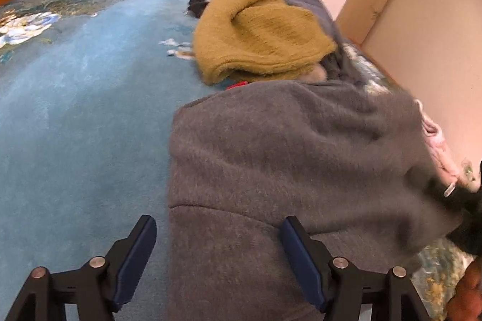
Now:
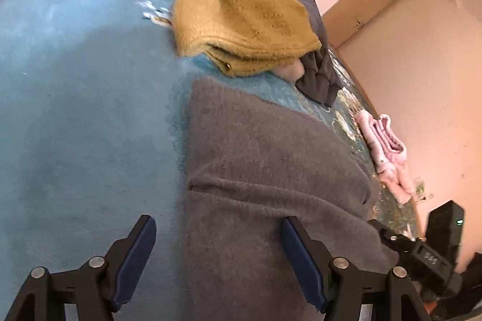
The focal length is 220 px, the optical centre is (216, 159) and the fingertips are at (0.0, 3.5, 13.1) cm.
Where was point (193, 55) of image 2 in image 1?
[219, 81]
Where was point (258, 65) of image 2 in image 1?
[280, 78]
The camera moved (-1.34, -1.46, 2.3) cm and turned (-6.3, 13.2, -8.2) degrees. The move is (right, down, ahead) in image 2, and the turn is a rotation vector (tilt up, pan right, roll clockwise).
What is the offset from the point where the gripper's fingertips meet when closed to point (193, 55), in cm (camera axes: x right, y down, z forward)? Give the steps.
In image 1: (219, 81)
Lens distortion: too large to triangulate
Depth by eye ≈ 24.5 cm
Right of the camera ≈ -2.8 cm
Down from the camera ≈ -12.5 cm
From the fingertips = (right, down, depth) - fingertips = (-2.8, -12.5, 24.5) - (0.0, 3.5, 13.1) = (-2.8, -16.0, 11.4) cm
Between the fingers? no
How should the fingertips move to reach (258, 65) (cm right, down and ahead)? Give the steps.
In image 1: (280, 78)
Lens distortion: too large to triangulate
Depth by eye ≈ 27.7 cm
Right of the camera ≈ 5.8 cm
Down from the camera ≈ -12.8 cm
From the fingertips = (right, down, depth) - fingertips = (5.8, -12.8, 27.7) - (0.0, 3.5, 13.1) = (5.8, -16.3, 14.6) cm
Between the fingers? no
